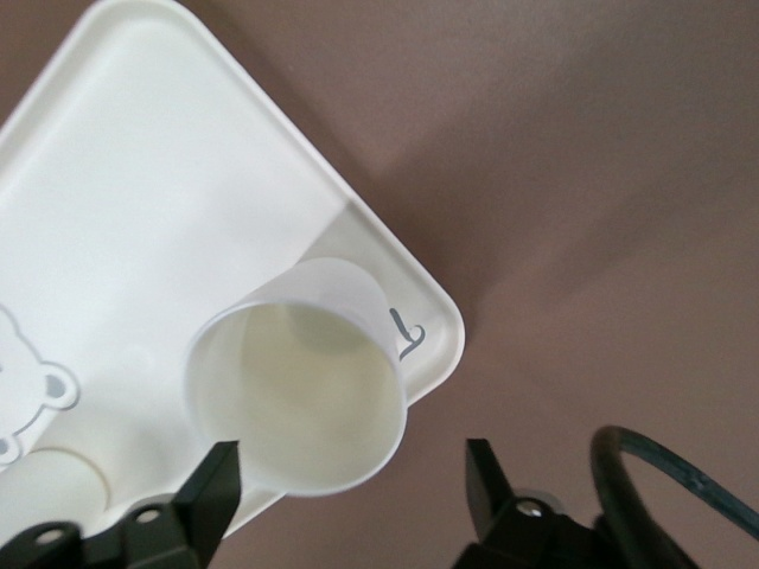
1. Right or left: which way to slide the gripper toward the tray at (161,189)?
Options: left | right
left
2. How far does the arm still need to advance before the fingertips are even with the tray?
Options: 6 centimeters | 12 centimeters | 3 centimeters | 24 centimeters
6 centimeters
3. in gripper frame, up/down to the tray?
Options: 10 centimeters down | 10 centimeters up
10 centimeters up
